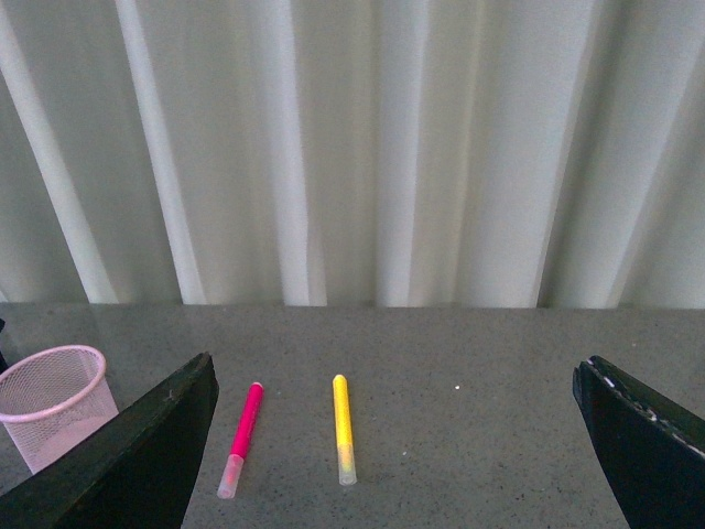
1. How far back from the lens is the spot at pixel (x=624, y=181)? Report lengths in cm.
54.5 cm
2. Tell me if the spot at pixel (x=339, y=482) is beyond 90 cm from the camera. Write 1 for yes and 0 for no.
0
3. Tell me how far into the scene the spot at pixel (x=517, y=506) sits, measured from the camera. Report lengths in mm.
373 mm
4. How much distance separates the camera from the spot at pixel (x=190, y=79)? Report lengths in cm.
50.6 cm
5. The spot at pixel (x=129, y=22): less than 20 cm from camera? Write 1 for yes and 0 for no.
0
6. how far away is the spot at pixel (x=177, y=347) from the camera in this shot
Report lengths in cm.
56.9 cm
